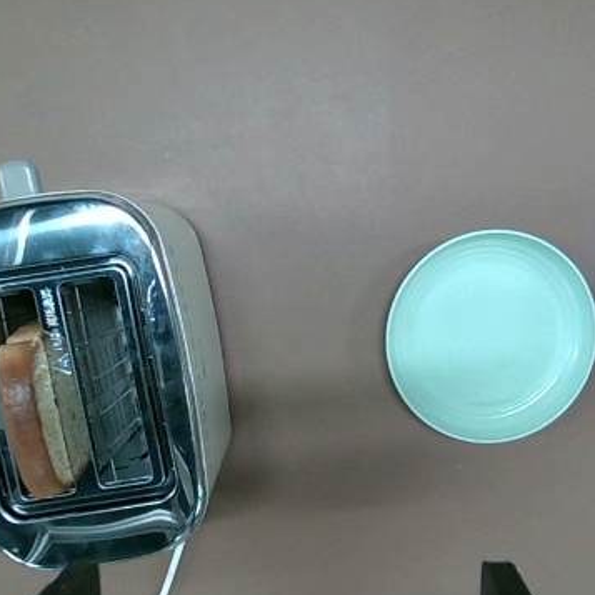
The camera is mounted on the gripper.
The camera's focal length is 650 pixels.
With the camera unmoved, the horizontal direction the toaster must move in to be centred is right.
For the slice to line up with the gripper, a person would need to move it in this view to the right.
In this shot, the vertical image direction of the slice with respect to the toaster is down.
